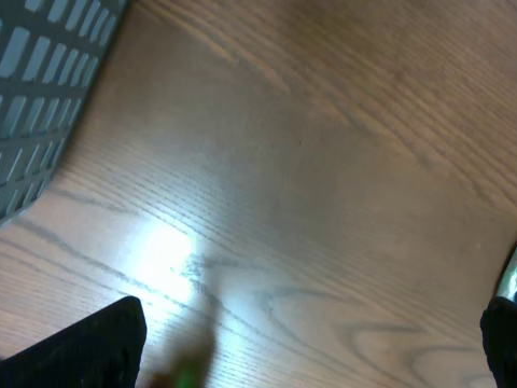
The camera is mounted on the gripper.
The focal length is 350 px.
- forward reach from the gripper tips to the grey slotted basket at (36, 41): 5.4 inches.
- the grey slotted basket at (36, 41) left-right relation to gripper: Left.
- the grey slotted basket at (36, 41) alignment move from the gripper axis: 5.9 inches to the left, then 2.5 inches up.
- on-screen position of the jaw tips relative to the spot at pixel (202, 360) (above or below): Above.
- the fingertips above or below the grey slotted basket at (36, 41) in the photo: Below.
